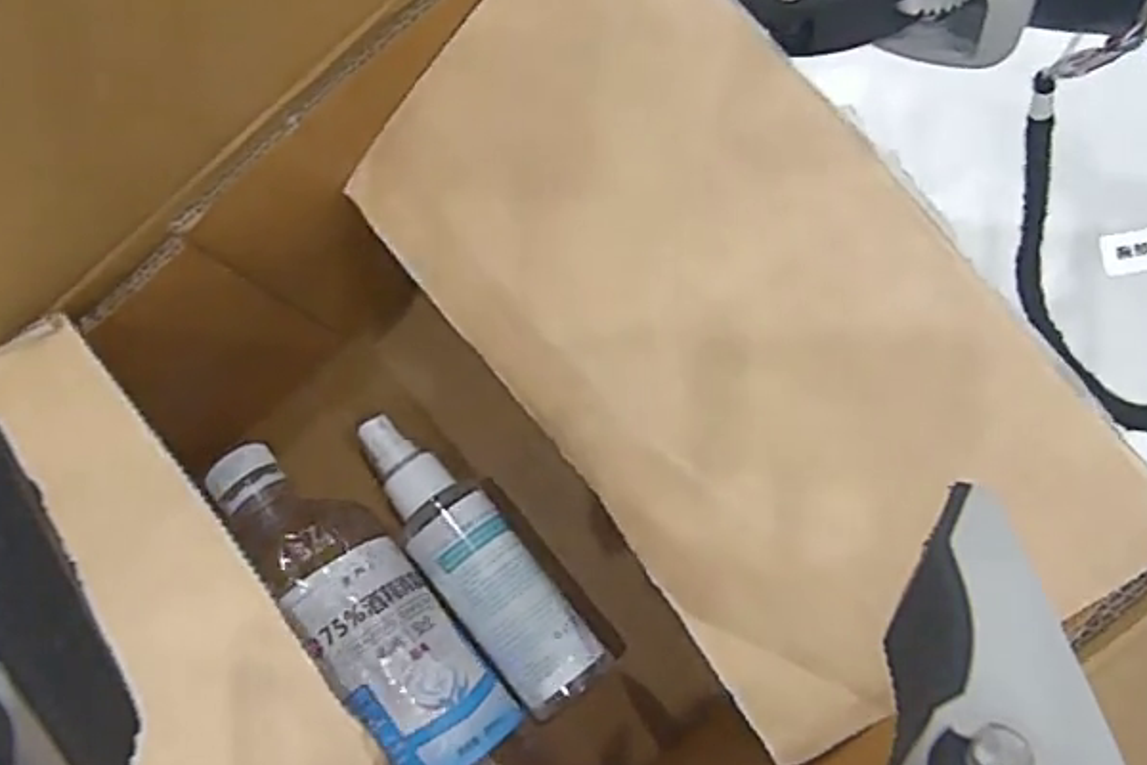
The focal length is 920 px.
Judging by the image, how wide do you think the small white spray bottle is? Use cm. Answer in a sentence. The estimated width of the small white spray bottle is 4.0cm.
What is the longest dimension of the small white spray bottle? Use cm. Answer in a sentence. The true length of the small white spray bottle, not its pixel size, is 13.9cm.
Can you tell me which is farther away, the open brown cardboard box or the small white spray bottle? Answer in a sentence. Of the open brown cardboard box and the small white spray bottle, the one with the larger depth is the small white spray bottle.
